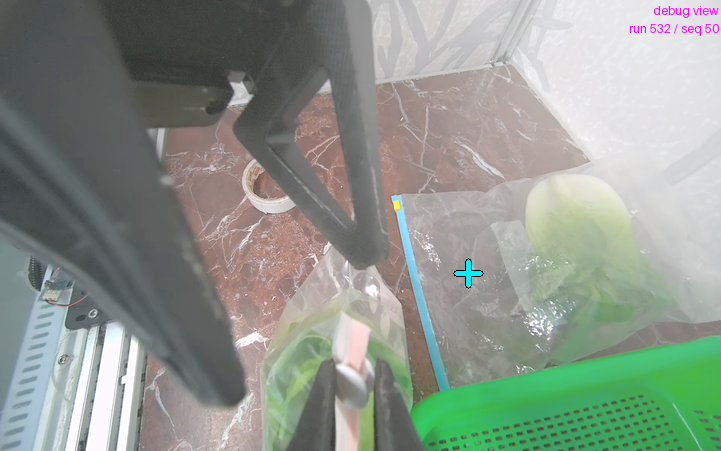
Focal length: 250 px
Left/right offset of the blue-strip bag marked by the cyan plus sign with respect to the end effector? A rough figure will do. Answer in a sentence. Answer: The left/right displacement of the blue-strip bag marked by the cyan plus sign relative to the tool tip is 16 cm to the right.
